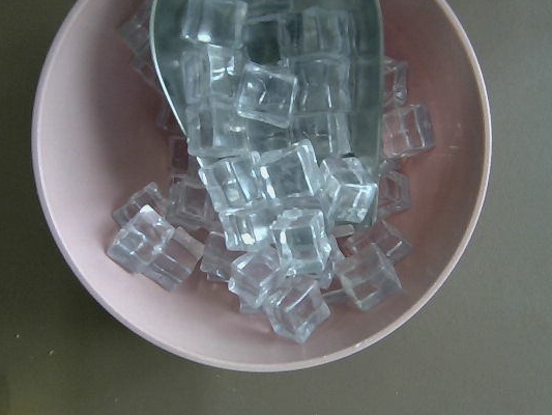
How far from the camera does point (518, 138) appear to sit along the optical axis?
0.306 meters

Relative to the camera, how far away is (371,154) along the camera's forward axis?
0.711 feet

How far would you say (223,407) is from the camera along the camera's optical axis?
31.7 cm

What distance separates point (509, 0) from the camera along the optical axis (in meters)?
0.302

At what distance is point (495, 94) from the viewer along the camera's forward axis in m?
0.305

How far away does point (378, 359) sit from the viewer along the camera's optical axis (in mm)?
315

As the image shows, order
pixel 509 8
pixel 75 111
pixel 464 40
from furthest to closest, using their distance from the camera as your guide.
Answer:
1. pixel 509 8
2. pixel 75 111
3. pixel 464 40

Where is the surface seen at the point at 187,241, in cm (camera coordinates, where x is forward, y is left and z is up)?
(25.6, 4.7, -1.8)

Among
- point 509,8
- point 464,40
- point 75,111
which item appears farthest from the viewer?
point 509,8

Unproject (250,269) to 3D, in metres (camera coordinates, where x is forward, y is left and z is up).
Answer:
(0.230, 0.012, -0.030)

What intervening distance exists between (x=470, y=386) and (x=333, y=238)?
0.162 meters

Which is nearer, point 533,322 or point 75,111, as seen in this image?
point 75,111

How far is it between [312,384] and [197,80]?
0.684ft

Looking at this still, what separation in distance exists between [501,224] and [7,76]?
330 mm

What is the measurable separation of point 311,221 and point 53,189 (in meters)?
0.117

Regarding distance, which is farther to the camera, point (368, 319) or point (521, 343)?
point (521, 343)

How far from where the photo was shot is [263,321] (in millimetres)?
252

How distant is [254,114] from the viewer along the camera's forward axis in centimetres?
21.5

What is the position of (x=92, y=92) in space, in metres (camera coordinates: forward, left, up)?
(0.238, 0.091, 0.057)

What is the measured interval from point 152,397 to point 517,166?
28.2 centimetres

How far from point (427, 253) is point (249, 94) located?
0.114 metres

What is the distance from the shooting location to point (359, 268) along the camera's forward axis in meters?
0.237
